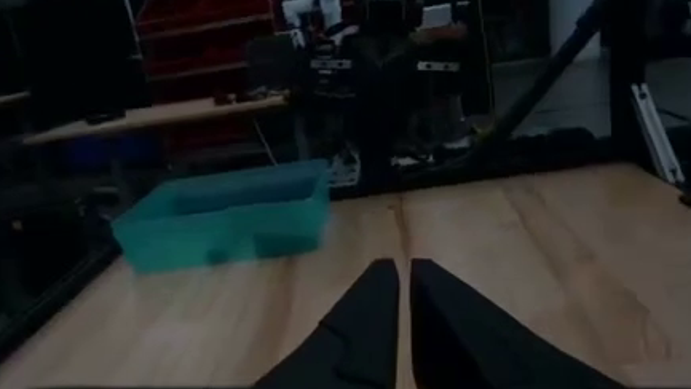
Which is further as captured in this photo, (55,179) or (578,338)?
(55,179)

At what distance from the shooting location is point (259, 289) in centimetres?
55.7

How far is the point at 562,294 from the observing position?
1.462 feet

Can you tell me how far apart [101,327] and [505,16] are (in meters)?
4.74

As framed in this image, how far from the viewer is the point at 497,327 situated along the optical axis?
0.07 metres

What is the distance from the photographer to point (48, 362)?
0.49 metres

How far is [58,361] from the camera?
0.49m

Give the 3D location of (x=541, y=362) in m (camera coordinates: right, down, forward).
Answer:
(0.024, 0.021, 0.062)

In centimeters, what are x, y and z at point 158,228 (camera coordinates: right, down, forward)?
(-22.5, 4.1, 62.9)

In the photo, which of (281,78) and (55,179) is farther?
(55,179)

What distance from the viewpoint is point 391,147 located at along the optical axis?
78.1cm

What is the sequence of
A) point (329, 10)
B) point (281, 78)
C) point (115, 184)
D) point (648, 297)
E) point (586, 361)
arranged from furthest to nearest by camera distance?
point (115, 184) → point (281, 78) → point (329, 10) → point (648, 297) → point (586, 361)

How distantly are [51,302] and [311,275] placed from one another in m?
0.30

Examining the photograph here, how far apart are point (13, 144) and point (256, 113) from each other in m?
1.94

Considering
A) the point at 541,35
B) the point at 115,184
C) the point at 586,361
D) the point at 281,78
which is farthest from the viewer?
the point at 541,35

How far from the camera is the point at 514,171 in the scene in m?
0.77

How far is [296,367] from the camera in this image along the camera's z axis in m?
0.06

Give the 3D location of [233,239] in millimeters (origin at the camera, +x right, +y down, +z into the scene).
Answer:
(-135, 55, 631)

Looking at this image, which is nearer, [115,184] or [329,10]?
[329,10]

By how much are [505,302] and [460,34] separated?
7.946 ft

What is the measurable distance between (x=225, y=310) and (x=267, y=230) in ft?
0.41

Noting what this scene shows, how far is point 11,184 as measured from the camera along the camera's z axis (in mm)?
3510

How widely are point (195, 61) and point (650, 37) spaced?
12.009 feet
